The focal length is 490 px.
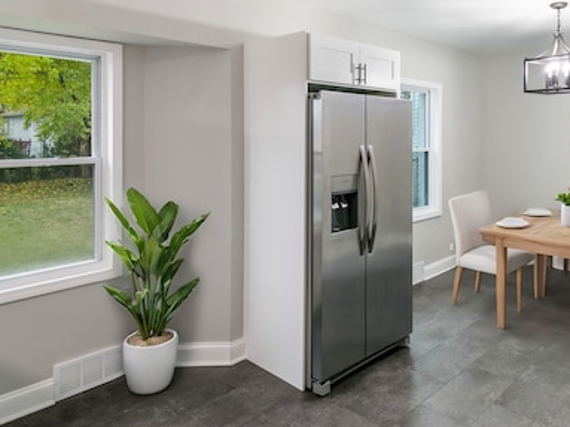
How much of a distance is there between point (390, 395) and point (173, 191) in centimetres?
187

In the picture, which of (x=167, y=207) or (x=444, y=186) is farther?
(x=444, y=186)

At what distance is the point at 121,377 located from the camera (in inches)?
130

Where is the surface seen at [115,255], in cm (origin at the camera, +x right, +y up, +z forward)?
(-104, -25, 325)

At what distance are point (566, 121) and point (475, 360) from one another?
3.17 meters

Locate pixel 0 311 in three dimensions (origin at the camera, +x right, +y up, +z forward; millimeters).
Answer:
(-1490, -515, 2866)

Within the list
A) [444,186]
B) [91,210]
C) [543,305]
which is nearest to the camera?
[91,210]

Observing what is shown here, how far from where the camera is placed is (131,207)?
3089 millimetres

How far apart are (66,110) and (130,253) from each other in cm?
94

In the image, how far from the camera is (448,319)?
13.0 ft

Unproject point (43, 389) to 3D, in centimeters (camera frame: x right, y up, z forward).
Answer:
(-133, -98, 300)

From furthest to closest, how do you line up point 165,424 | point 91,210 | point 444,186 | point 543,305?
point 444,186 → point 543,305 → point 91,210 → point 165,424

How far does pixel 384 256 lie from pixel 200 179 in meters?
1.33

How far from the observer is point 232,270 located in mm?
3397

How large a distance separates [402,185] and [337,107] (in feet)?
2.71

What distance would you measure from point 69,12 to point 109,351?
1.98 m

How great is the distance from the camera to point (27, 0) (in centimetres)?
248

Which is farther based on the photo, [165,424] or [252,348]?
[252,348]

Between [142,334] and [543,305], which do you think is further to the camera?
[543,305]

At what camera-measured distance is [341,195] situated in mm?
3042

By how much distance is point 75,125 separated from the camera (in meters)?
3.16

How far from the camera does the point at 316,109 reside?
2803 mm

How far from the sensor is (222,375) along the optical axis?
10.7 ft
